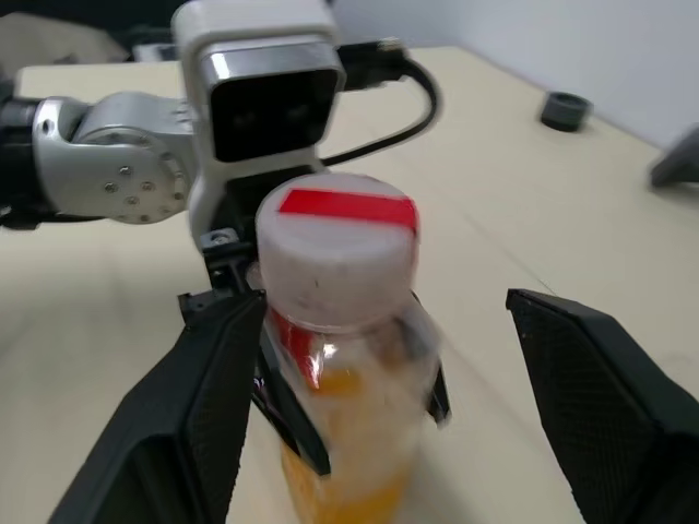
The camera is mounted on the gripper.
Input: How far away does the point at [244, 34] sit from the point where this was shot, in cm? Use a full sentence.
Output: The distance from the camera to the point at [244, 34] is 12.8 centimeters.
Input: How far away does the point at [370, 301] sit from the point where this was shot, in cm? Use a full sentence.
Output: The distance from the camera to the point at [370, 301] is 10.4 centimeters.
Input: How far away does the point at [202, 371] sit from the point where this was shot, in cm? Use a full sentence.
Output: The distance from the camera to the point at [202, 371] is 6.6 centimeters.
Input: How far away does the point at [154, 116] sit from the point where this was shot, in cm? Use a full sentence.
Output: The distance from the camera to the point at [154, 116] is 21.4 centimeters.
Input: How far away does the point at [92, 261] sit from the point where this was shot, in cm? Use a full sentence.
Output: The distance from the camera to the point at [92, 261] is 32.1 centimeters.
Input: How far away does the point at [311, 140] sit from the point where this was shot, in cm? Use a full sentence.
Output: The distance from the camera to the point at [311, 140] is 16.0 centimeters.
